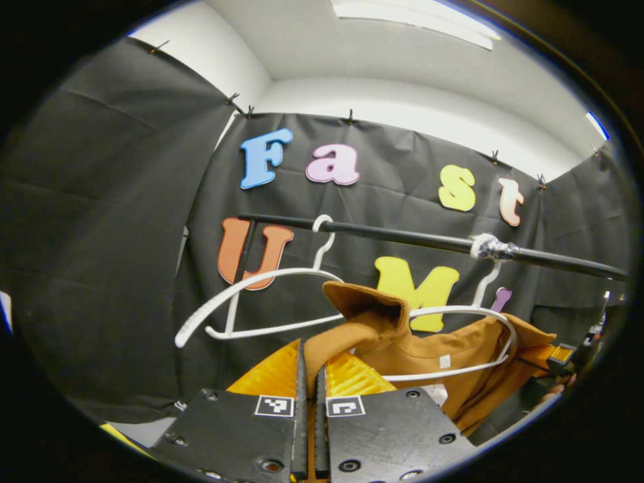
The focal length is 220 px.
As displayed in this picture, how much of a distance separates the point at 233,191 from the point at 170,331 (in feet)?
2.449

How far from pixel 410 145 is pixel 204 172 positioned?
926 mm

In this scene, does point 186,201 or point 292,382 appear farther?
point 186,201

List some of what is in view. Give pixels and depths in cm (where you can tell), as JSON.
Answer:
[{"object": "black rail", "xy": [408, 239], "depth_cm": 23.1}, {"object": "white ceiling", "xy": [394, 60]}, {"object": "empty white hanger", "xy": [245, 284]}, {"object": "brown coat", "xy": [442, 345]}]

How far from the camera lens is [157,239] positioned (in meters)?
0.647

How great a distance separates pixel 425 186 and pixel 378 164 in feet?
0.705

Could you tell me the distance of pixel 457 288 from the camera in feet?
2.165

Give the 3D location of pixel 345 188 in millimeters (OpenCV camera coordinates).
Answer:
(90, -229, 798)

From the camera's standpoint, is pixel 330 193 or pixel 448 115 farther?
pixel 448 115

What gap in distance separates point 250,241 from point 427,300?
616mm

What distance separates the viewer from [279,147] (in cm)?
85.5

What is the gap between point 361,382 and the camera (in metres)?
0.082

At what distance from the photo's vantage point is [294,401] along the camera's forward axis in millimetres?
61

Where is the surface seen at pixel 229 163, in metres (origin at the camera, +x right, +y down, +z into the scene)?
(-0.420, -0.408, 0.857)

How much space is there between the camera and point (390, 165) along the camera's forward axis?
80.4 centimetres

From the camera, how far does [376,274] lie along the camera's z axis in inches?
27.87

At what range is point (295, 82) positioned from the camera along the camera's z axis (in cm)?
162.6
